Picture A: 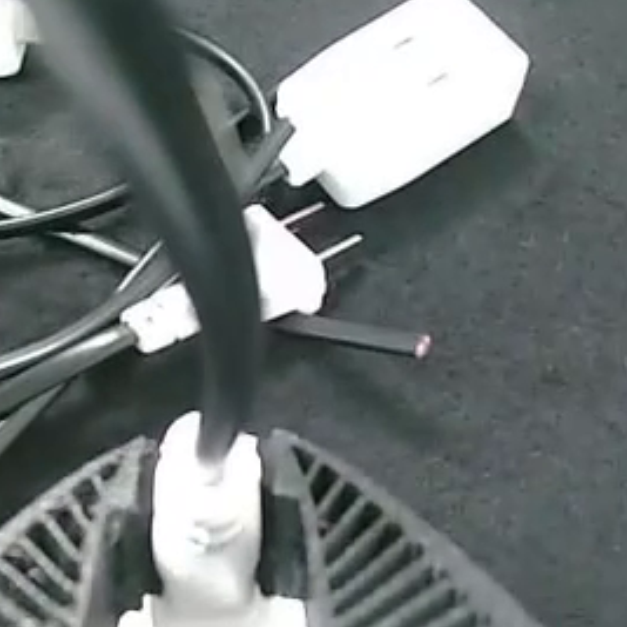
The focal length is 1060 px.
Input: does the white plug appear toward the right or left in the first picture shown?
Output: Right.
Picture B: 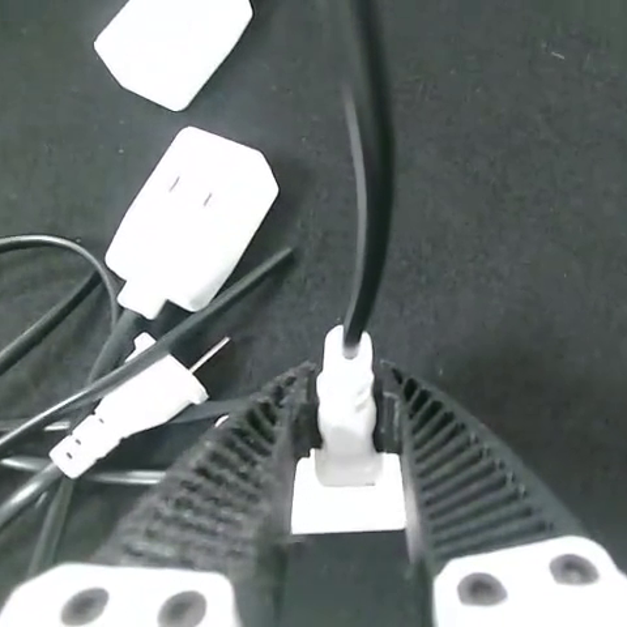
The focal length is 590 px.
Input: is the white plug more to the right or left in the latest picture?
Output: Left.
